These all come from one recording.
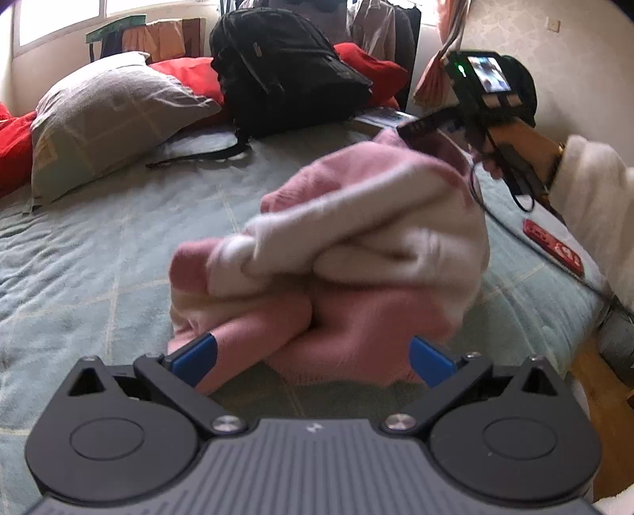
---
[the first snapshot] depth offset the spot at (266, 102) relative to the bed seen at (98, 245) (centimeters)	19.5
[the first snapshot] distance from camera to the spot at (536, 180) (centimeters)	25.7
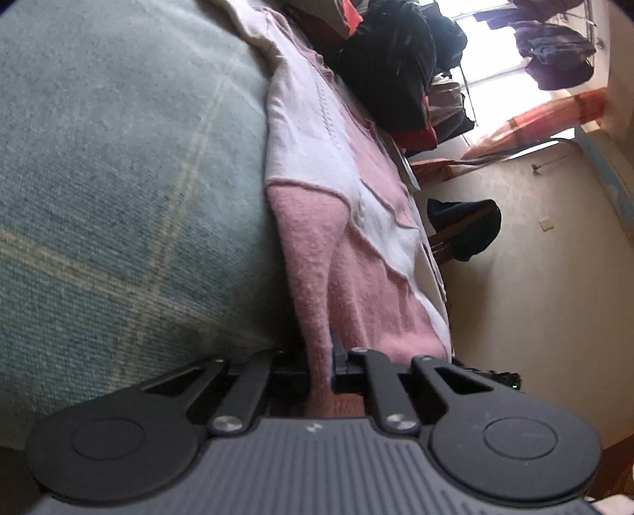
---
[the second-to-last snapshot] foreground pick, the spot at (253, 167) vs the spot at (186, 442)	spot at (186, 442)
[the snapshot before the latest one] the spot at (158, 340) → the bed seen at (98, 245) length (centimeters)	20.0
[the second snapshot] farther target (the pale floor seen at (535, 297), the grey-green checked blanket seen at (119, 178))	pale floor
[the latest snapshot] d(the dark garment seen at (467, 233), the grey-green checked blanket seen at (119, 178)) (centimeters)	164.1
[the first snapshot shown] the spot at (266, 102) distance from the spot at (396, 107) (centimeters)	76.2
